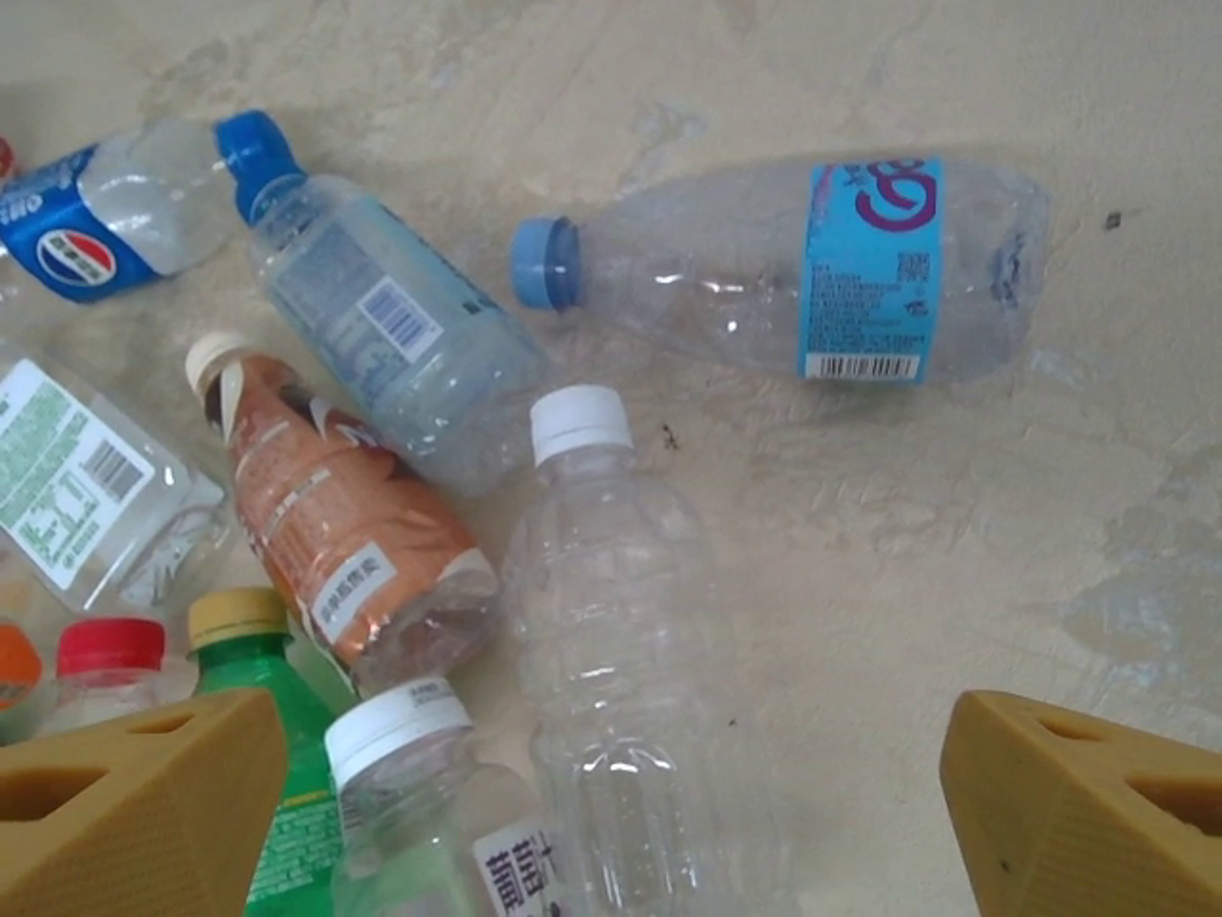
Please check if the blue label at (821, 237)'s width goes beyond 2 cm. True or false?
True.
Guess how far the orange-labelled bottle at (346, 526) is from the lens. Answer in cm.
The orange-labelled bottle at (346, 526) sits about 22.0 cm away.
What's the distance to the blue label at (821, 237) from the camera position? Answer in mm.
Roughly 213 mm from the viewpoint.
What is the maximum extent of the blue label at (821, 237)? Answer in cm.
Maybe 6.5 cm.
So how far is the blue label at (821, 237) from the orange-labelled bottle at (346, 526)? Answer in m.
Best guess: 0.160 m.
